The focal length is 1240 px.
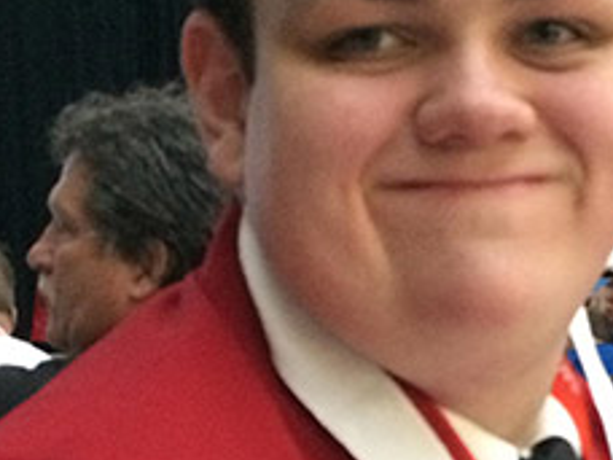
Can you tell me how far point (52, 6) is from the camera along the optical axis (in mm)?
8817

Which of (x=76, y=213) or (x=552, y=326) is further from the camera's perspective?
(x=76, y=213)

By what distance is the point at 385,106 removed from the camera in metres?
0.70

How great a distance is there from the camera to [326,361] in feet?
2.40

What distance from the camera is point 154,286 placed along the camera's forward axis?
195 centimetres

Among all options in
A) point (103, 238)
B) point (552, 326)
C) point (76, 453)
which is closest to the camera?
point (76, 453)

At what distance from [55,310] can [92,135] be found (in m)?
0.30

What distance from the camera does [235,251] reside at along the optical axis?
798mm

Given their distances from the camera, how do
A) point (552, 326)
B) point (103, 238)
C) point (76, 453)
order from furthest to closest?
point (103, 238)
point (552, 326)
point (76, 453)

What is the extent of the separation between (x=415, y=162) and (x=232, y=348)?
15 cm

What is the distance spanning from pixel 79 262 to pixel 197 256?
18 centimetres

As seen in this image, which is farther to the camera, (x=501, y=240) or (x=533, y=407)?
(x=533, y=407)

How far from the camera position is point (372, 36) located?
0.70m

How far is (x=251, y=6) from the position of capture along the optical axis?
75cm

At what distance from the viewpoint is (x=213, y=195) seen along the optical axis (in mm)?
1974

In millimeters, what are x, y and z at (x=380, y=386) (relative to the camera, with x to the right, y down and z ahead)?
(45, 94, 741)

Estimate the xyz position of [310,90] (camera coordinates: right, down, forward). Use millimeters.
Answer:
(3, -78, 700)

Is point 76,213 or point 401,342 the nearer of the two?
point 401,342

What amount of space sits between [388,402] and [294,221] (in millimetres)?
127

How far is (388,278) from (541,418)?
0.81ft

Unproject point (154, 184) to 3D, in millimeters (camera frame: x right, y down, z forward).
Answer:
(-232, -70, 1959)

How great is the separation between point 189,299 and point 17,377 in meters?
1.19

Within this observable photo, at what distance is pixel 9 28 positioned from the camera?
8659mm
